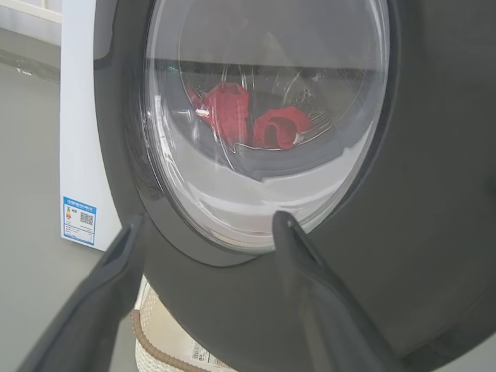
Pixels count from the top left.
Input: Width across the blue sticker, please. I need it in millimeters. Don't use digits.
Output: Sixty-five millimetres.
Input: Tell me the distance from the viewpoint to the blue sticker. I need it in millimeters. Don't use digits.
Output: Five hundred eighty-two millimetres.
